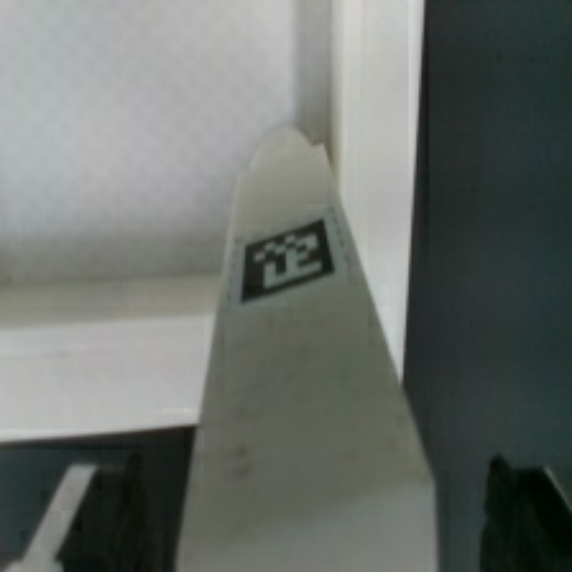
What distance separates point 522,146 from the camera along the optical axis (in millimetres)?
179

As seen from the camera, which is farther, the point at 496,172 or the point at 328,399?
the point at 496,172

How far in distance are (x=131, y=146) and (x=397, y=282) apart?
0.365 feet

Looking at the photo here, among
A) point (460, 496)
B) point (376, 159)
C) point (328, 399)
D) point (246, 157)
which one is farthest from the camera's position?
point (460, 496)

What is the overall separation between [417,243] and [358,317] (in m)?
0.117

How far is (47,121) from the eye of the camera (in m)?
0.161

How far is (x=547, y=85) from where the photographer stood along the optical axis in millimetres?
174

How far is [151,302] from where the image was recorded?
16.3 cm

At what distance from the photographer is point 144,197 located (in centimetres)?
17.0

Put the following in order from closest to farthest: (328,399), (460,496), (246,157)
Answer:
(328,399) → (246,157) → (460,496)

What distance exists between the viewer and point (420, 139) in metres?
0.175

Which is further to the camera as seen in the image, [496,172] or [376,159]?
[496,172]

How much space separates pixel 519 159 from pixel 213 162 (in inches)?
5.30

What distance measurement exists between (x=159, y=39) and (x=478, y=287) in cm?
15.4

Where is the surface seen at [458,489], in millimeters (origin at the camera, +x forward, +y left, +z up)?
(216, -90, -62)

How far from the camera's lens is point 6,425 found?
15.9 cm

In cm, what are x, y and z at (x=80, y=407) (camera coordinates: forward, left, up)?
(16.0, 8.3, -2.8)

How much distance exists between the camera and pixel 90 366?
0.514ft

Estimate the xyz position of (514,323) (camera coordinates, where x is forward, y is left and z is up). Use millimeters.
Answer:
(197, -109, -11)

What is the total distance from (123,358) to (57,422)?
32 millimetres

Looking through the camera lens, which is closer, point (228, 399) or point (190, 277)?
point (228, 399)

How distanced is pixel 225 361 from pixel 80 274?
12.7 centimetres

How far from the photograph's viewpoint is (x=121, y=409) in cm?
16.1
